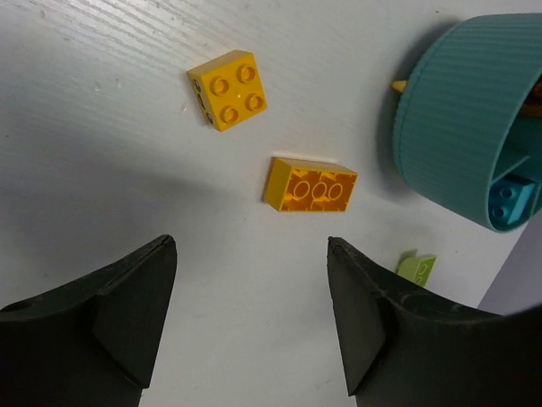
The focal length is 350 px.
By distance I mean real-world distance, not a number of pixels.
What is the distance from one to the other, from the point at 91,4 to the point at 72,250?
12.4 centimetres

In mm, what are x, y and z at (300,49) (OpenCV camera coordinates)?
(18, -94, 217)

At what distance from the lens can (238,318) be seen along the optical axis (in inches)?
11.36

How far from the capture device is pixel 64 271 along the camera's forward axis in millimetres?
194

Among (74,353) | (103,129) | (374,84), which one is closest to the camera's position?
(74,353)

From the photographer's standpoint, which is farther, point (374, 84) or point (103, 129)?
point (374, 84)

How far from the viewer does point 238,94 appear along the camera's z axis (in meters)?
0.186

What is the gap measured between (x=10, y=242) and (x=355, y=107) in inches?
9.13

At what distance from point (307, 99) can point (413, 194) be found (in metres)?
0.176

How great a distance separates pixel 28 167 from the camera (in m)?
0.164

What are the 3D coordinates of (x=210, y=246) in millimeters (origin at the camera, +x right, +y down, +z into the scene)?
(-42, 30, 242)

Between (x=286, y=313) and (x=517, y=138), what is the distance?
0.224m

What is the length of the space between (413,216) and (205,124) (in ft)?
0.838

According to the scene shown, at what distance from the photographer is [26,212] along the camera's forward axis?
17.1 centimetres

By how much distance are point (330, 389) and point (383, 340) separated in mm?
412

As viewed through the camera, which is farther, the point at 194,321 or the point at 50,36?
the point at 194,321

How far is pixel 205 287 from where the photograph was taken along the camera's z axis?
0.837ft

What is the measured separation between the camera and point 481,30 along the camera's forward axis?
0.230 meters

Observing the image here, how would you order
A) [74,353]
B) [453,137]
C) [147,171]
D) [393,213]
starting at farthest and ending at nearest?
[393,213], [453,137], [147,171], [74,353]

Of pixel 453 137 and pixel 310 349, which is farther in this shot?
pixel 310 349

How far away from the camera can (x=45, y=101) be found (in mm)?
157

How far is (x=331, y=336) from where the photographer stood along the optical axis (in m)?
0.382

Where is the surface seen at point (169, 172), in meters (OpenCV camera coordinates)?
(-0.059, -0.018, 0.204)
